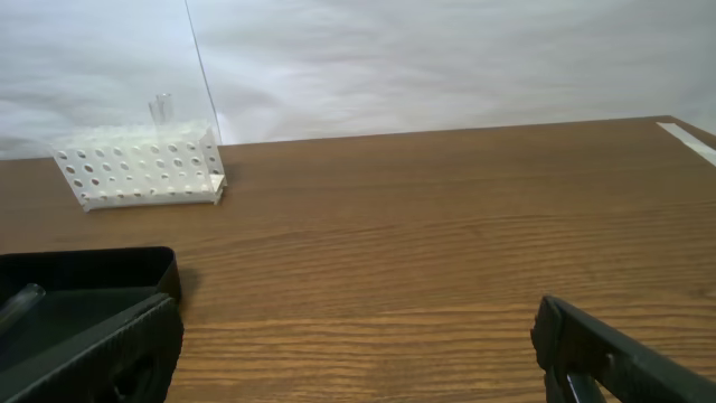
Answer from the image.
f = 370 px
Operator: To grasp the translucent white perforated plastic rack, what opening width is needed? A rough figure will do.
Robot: about 10 cm
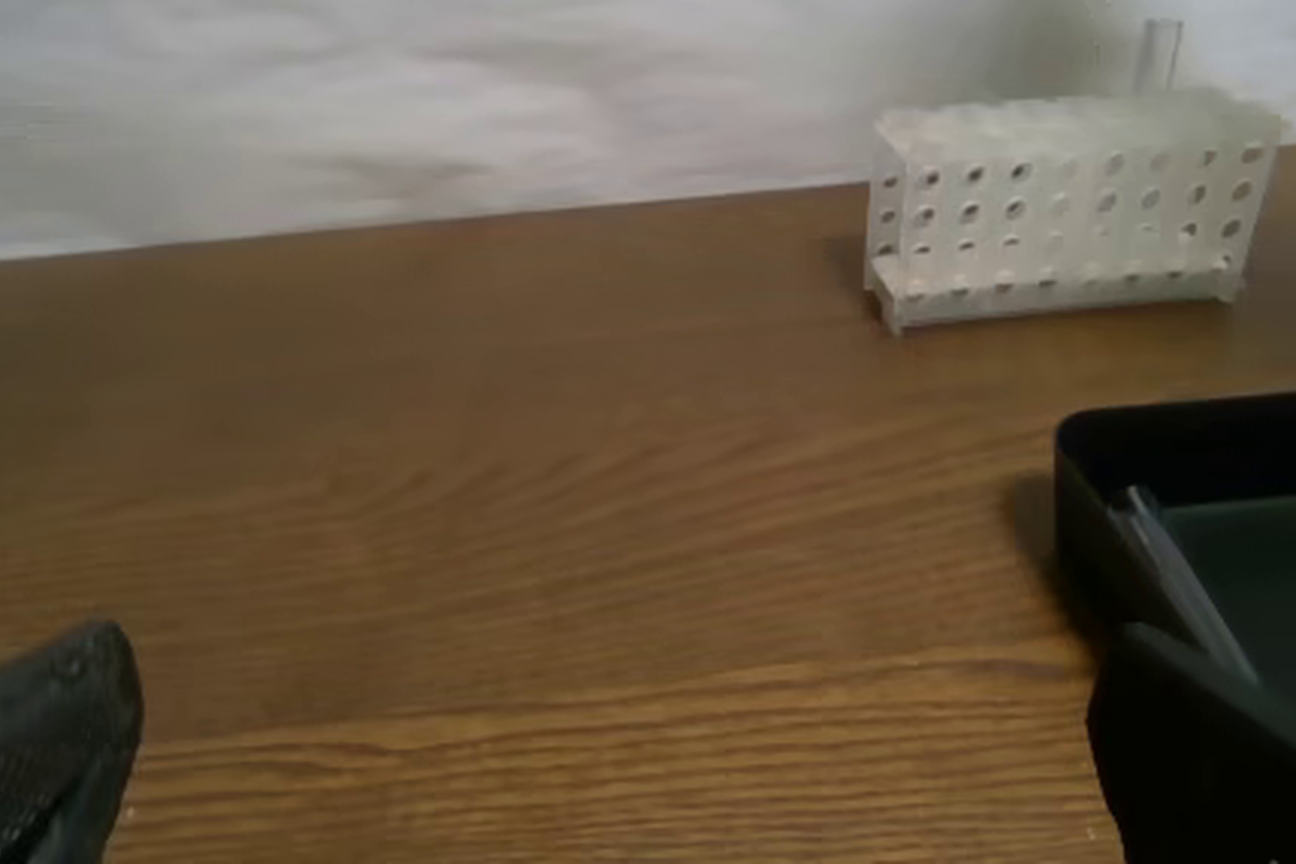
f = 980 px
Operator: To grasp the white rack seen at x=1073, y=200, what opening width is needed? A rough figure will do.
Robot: about 10 cm
